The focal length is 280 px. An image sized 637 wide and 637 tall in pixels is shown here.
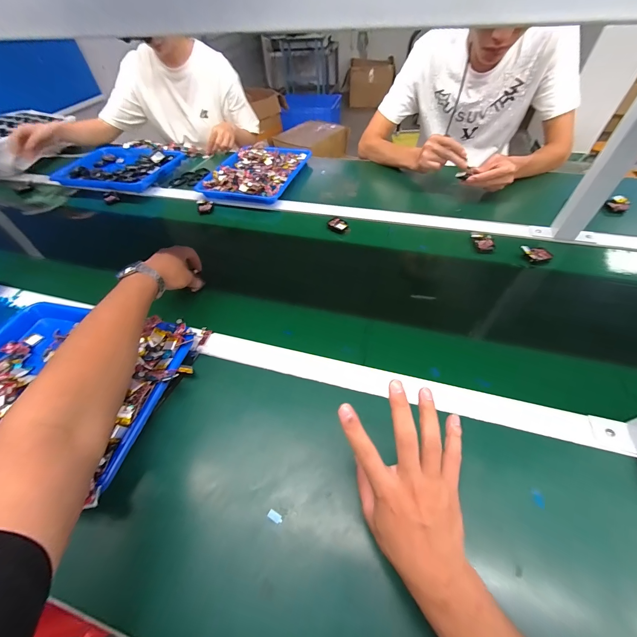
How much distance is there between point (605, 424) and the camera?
35.6 centimetres

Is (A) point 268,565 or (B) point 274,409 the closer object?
(A) point 268,565

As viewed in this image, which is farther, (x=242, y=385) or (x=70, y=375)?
(x=242, y=385)

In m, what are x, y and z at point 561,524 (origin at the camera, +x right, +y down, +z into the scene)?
(0.257, 0.218, 0.298)

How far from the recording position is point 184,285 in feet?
1.554

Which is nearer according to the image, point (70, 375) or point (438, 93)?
point (70, 375)

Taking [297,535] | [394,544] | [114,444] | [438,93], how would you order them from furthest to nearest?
[438,93]
[114,444]
[297,535]
[394,544]

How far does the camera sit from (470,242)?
1.950 ft

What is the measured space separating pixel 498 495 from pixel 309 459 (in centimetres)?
21.9

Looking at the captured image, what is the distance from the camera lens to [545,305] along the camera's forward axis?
739 millimetres

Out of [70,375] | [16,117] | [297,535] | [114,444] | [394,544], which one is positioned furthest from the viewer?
[16,117]

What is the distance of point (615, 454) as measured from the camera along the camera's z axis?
0.333 meters

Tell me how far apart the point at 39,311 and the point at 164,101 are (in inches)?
35.64

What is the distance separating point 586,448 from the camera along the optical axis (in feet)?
1.105

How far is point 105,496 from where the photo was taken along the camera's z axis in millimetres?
342

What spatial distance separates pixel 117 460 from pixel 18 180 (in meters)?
1.100

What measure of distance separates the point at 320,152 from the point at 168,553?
2373mm

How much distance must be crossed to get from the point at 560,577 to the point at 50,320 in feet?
2.622

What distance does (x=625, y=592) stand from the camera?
262mm

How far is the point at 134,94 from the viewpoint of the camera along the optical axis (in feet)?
3.193

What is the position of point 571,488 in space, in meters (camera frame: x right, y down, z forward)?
(0.281, 0.189, 0.313)

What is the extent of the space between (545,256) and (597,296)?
0.244m

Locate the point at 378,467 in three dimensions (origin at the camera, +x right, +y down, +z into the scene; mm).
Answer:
(54, 134, 254)
